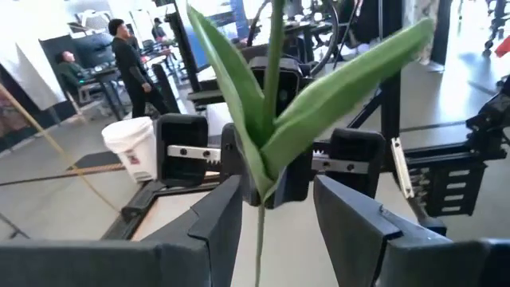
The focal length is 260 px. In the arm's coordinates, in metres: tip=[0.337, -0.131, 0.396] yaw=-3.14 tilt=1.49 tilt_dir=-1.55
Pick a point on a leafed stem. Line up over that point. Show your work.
Leafed stem: at (263, 119)
Going straight down, the gripper lands at: (281, 191)
Offset right in the image ≈ -0.001 m
Offset up in the image ≈ 0.003 m
Image right, in the arm's axes = (cos(yaw), sin(yaw)) = (cos(-3.14), sin(-3.14)) = (-1.000, -0.002)
Image up, in the arm's axes = (-sin(yaw), cos(yaw)) = (0.002, -1.000)
Move = offset right * image right + offset up * image up = -0.001 * (-1.000, -0.002) + 0.003 * (0.002, -1.000) = (0.001, -0.003) m
Goal = tip + move = (0.337, -0.131) + (0.001, -0.003) = (0.338, -0.134) m
Length of the move = sqrt(0.001^2 + (-0.003)^2) = 0.003 m
Already lined up (within 0.02 m)? 0.003 < 0.02, so yes
